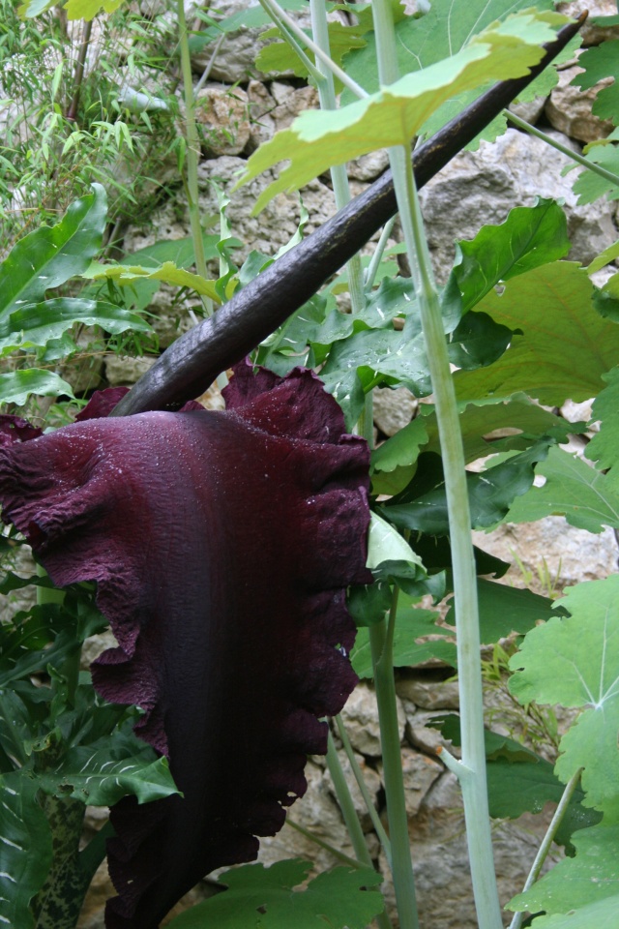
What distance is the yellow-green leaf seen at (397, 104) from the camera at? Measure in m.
The yellow-green leaf seen at (397, 104) sits about 0.92 m away.
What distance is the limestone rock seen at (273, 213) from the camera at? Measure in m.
The limestone rock seen at (273, 213) sits about 2.14 m away.
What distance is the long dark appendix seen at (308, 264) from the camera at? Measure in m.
The long dark appendix seen at (308, 264) sits about 1.10 m away.
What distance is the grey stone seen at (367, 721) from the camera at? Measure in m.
The grey stone seen at (367, 721) sits about 1.93 m away.
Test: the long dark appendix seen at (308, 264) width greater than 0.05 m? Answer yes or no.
no
